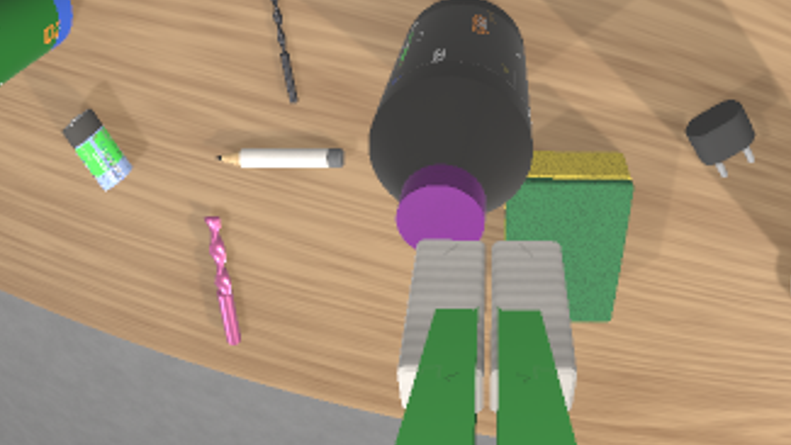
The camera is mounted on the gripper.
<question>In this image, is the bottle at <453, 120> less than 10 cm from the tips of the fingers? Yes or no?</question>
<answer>no</answer>
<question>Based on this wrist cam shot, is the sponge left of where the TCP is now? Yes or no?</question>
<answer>no</answer>
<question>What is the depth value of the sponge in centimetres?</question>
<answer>35.3 cm</answer>
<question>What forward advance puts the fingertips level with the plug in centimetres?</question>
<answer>22.9 cm</answer>
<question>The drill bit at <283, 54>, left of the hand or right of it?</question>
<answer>left</answer>
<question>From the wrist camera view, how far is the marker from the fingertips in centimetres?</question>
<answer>30.4 cm</answer>
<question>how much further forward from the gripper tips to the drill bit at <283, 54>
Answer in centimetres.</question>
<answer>25.2 cm</answer>
